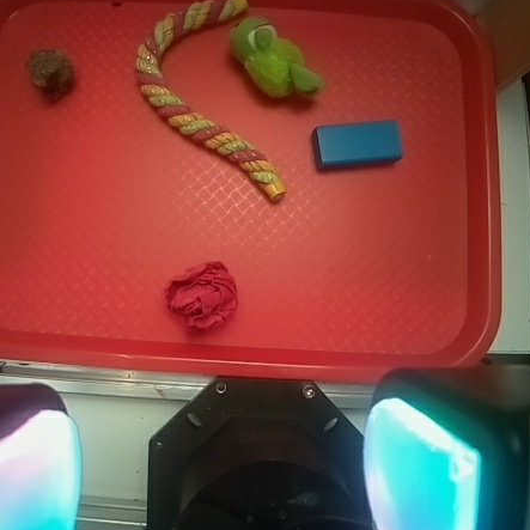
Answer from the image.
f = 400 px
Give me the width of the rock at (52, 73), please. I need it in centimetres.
approximately 3.1 centimetres
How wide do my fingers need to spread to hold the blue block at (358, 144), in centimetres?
approximately 3.2 centimetres
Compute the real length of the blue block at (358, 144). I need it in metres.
approximately 0.064 metres
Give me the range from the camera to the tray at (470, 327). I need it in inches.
approximately 11.0 inches
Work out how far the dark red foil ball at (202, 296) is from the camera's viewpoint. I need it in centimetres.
approximately 25.0 centimetres
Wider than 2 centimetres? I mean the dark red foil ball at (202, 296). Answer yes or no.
yes
